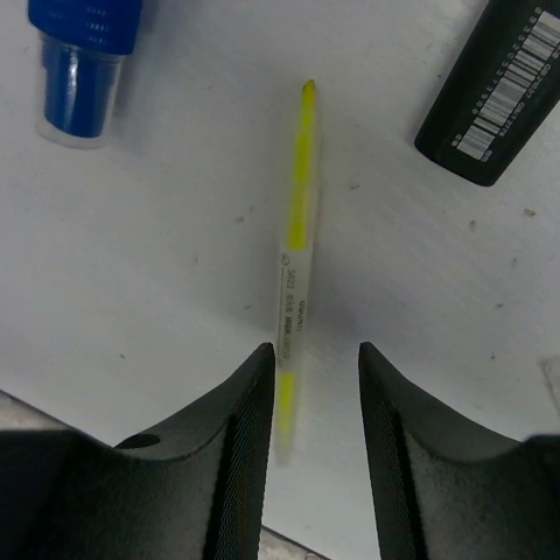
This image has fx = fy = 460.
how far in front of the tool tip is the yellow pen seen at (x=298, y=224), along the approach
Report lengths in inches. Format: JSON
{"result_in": 0.7}
